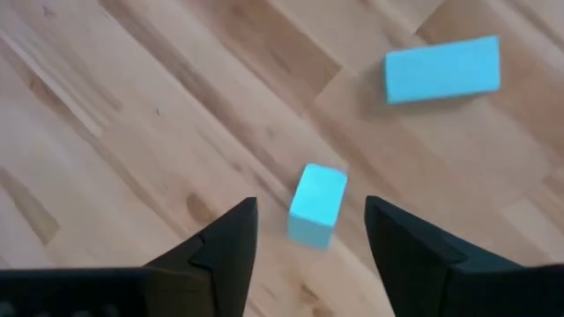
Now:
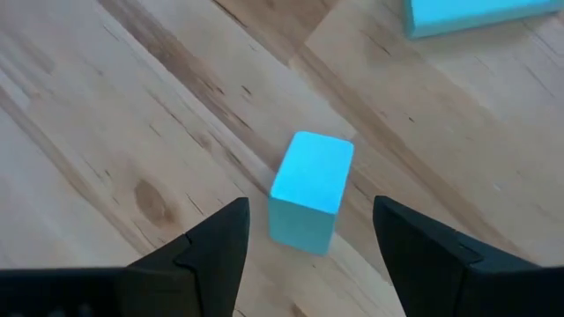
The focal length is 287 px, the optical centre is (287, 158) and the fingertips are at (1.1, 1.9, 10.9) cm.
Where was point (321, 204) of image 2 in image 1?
[323, 218]
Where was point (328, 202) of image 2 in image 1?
[328, 217]
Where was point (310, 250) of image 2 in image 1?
[316, 247]
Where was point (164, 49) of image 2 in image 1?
[208, 99]
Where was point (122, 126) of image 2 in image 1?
[177, 154]
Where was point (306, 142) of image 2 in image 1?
[313, 172]
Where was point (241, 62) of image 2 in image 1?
[267, 112]
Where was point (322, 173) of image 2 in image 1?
[324, 197]
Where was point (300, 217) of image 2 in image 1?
[310, 227]
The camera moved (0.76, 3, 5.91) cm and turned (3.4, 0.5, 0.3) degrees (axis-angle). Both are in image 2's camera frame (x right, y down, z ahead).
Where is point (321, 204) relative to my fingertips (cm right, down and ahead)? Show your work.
Same point in image 1: (323, 218)
Lens distortion: small
Without the rotation = (323, 218) rotated by (-3.4, -0.5, -0.3) degrees = (321, 236)
Disparity in y = 236 - 204 = 32 px
Pixels from centre = 236 - 158 = 78 px
Depth = (focal length * move down - pixels from centre * move ahead) / disparity = (287 * 3 - 78 * 5.91) / 32 = (861 - 460.98) / 32 = 400.02 / 32 = 12.5 cm
Right of the camera = (x - centre x) * depth / focal length = (321 - 287) * 12.5 / 287 = 1.5 cm
Down from the camera = (y - centre y) * depth / focal length = (204 - 158) * 12.5 / 287 = 2.0 cm
Offset = (right, down, depth) - fingertips = (1.5, 2.0, 12.5) - (1.1, 1.9, 10.9) = (0.4, 0.1, 1.6) cm
Would closing now pinch that exact spot? maybe
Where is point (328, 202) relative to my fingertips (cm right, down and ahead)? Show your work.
Same point in image 1: (328, 217)
Lens distortion: small
Without the rotation = (328, 217) rotated by (-3.4, -0.5, -0.3) degrees = (326, 235)
Disparity in y = 235 - 202 = 33 px
Pixels from centre = 235 - 158 = 77 px
Depth = (focal length * move down - pixels from centre * move ahead) / disparity = (287 * 3 - 77 * 5.91) / 33 = (861 - 455.07) / 33 = 405.93 / 33 = 12.3 cm
Right of the camera = (x - centre x) * depth / focal length = (328 - 287) * 12.3 / 287 = 1.8 cm
Down from the camera = (y - centre y) * depth / focal length = (202 - 158) * 12.3 / 287 = 1.9 cm
Offset = (right, down, depth) - fingertips = (1.8, 1.9, 12.3) - (1.1, 1.9, 10.9) = (0.7, 0.0, 1.4) cm
Would closing now pinch that exact spot? maybe
